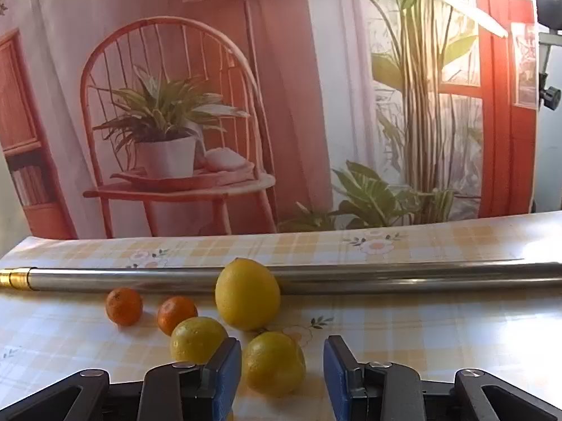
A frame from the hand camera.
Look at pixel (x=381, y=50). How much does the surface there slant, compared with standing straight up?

0 degrees

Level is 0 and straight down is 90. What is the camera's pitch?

23 degrees

